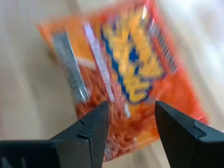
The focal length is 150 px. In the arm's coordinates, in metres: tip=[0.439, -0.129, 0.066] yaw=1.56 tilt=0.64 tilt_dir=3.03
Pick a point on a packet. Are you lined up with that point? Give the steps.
Packet: at (127, 65)
Spot straight below the gripper: (131, 112)
Gap right in the image ≈ -0.004 m
Gap up in the image ≈ 0.041 m
Image right, in the arm's axes = (cos(yaw), sin(yaw)) = (cos(1.56), sin(1.56)) = (0.011, 1.000)
Image up, in the arm's axes = (-sin(yaw), cos(yaw)) = (-1.000, 0.011)
Move = gap right × image right + gap up × image up = -0.004 × (0.011, 1.000) + 0.041 × (-1.000, 0.011) = (-0.041, -0.004) m
New position = tip + move = (0.439, -0.129) + (-0.041, -0.004) = (0.398, -0.133) m
Length of the move = √((-0.041)² + (-0.004)²) = 0.041 m
Lined up (within 0.02 m)? 0.041 ≥ 0.02, so no
